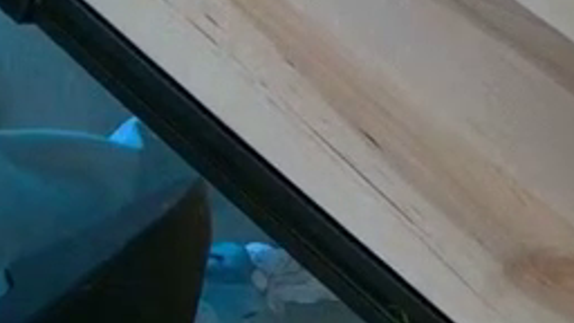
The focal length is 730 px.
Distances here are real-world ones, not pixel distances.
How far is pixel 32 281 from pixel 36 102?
1.52 metres

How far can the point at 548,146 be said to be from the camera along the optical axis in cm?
20.6

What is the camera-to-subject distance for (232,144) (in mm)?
267

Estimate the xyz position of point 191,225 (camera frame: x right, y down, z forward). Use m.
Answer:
(-0.012, 0.008, 0.102)

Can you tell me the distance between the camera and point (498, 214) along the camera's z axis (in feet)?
0.72

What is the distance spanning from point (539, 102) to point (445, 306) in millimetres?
74

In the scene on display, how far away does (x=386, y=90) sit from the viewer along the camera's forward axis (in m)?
0.23

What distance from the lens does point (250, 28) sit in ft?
0.83

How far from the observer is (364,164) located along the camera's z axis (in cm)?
24.0

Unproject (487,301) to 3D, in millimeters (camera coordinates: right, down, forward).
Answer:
(64, 44, 227)

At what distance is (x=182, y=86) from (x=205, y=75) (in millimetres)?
11

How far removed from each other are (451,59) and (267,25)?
0.07 metres

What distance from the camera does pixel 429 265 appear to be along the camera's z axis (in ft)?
0.77

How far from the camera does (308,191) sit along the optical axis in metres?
0.26

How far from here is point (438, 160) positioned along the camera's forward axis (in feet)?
0.74

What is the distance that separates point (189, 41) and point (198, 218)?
0.17 m

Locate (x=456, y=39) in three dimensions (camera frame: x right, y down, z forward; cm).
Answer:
(5.1, -3.7, 21.4)

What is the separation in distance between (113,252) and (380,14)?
0.16 metres
